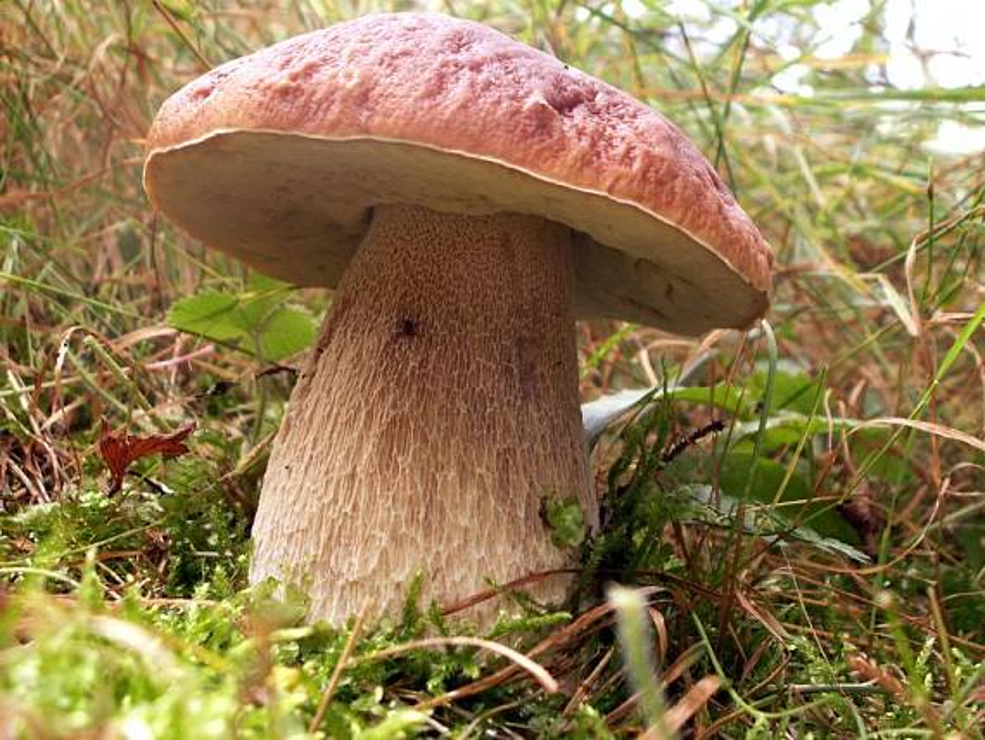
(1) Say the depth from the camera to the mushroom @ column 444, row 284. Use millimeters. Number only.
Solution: 332
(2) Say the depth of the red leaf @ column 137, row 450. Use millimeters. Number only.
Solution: 344
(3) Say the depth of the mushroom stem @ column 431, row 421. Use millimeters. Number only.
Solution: 321
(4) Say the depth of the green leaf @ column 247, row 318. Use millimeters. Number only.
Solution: 391
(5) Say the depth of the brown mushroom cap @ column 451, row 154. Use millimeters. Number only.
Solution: 273
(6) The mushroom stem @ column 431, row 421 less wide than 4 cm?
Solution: No.
